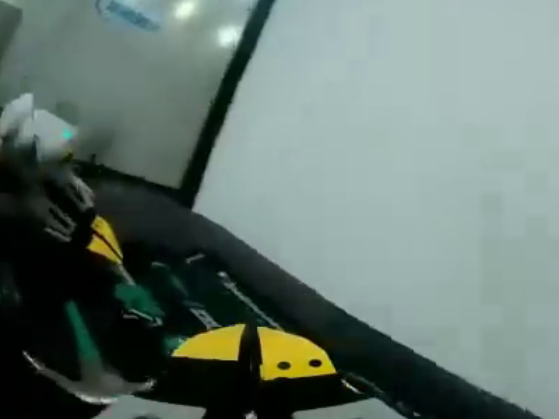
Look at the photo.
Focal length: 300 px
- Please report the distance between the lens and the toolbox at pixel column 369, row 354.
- 0.385 m.
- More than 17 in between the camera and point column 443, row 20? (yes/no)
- Yes.
